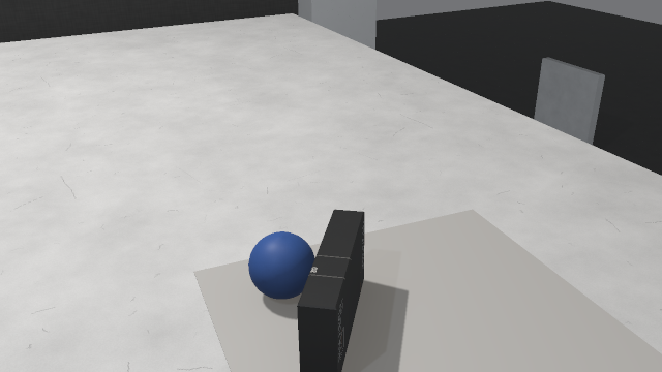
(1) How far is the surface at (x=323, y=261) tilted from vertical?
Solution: About 90 degrees.
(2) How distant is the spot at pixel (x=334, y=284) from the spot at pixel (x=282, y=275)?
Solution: About 5.7cm.
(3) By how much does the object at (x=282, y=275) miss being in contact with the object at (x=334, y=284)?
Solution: About 0.8cm.
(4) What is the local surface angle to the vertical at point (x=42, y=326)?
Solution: About 90 degrees.
